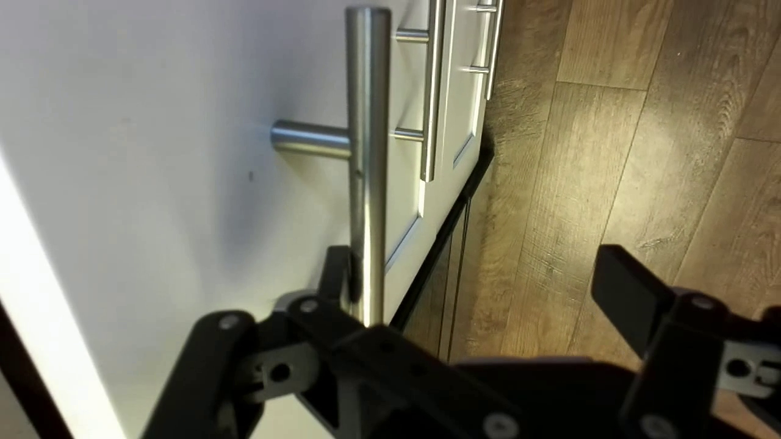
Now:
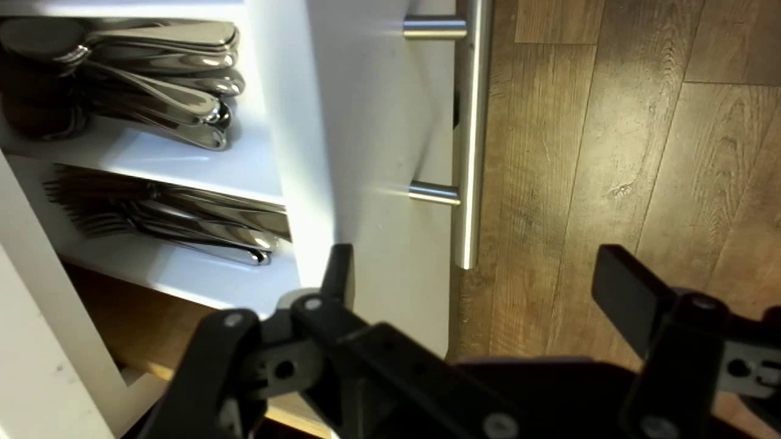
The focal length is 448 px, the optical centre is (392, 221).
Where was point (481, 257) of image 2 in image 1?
[493, 301]
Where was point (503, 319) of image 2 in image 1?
hidden
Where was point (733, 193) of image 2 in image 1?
[774, 255]
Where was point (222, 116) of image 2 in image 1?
hidden
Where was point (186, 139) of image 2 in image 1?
hidden
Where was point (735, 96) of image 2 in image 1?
out of view
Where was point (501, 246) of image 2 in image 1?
[517, 291]
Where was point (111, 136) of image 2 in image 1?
hidden
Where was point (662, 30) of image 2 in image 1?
[721, 82]
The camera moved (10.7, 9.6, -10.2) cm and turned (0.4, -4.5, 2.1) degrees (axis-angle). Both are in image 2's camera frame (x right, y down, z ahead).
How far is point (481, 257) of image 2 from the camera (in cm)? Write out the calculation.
In image 1: (493, 301)
Lens distortion: small
Without the rotation = (493, 301) rotated by (-0.4, 4.5, -2.1) degrees = (534, 301)
Parallax in x = 534 - 481 = 53 px
Pixels from centre = 534 - 392 = 142 px
Depth = (focal length × move right - pixels from centre × move ahead) / parallax = (448 × 10.7 - 142 × (-10.2)) / 53 = (4793.6 - (-1448.4)) / 53 = 6242 / 53 = 117.8 cm
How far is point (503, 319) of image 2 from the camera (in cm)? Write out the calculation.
In image 1: hidden, so can't triangulate
Estimated depth ≈ 124.5 cm
